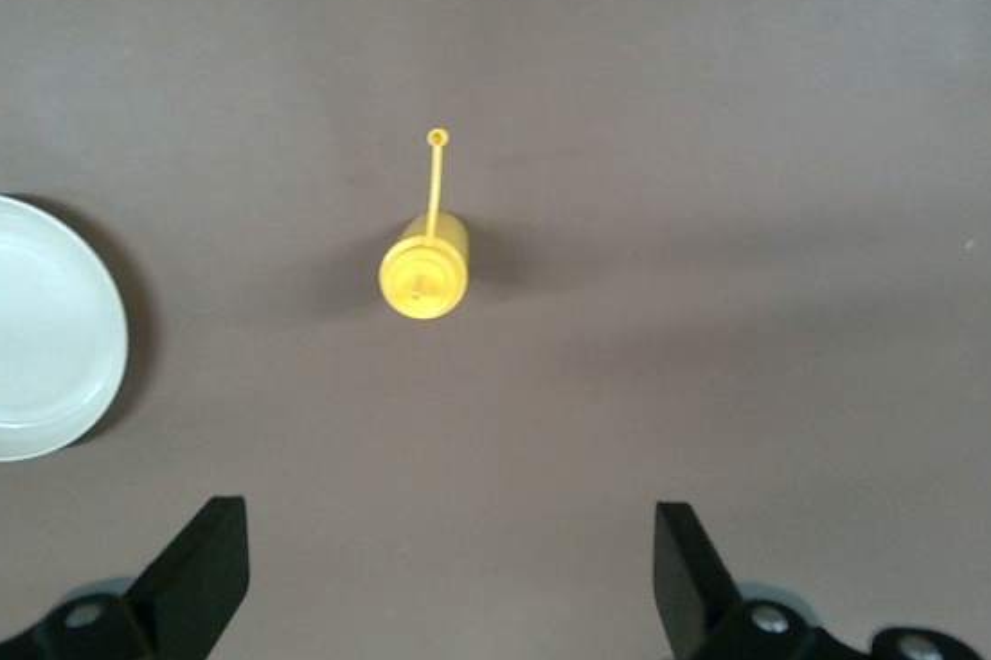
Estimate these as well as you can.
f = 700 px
Report fingertip-to-yellow squeeze bottle range. Use centimetres. No need to be exact. Answer in JSON. -> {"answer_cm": 22}
